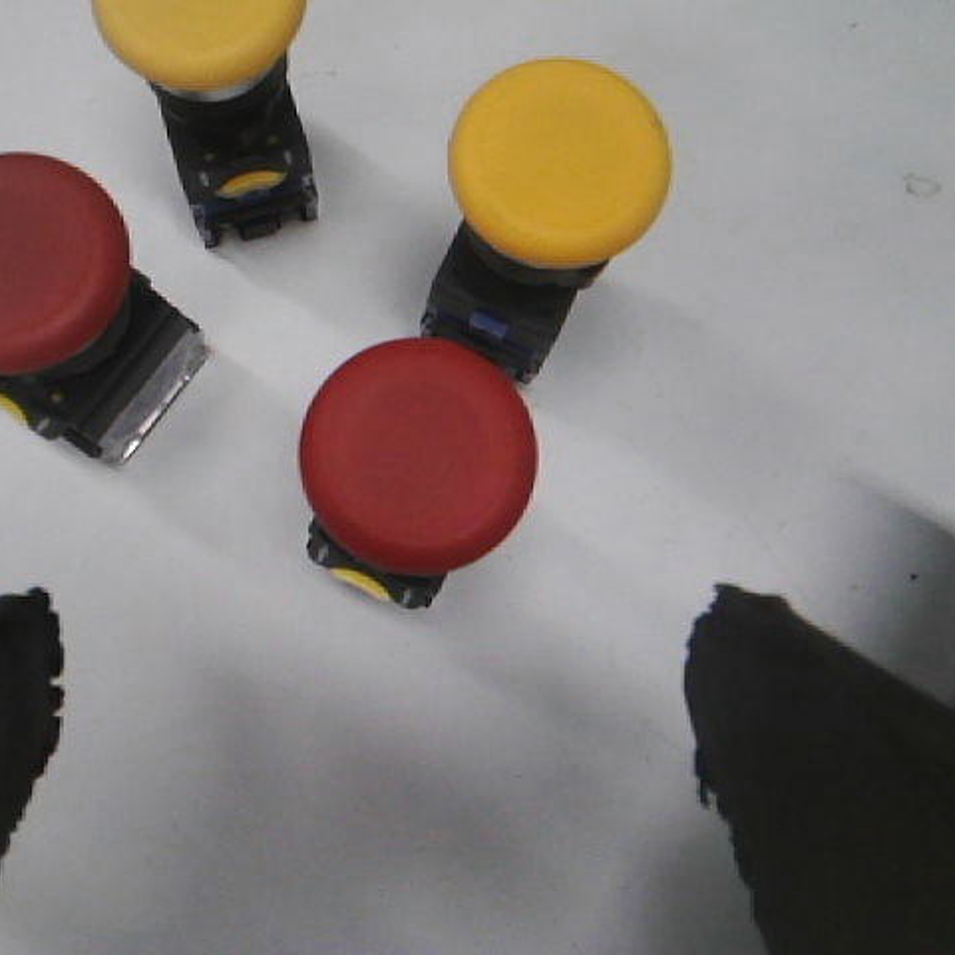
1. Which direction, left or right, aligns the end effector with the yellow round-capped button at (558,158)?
Right
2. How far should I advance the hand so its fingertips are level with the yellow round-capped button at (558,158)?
7.3 cm
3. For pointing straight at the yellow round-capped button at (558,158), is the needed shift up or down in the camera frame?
Up
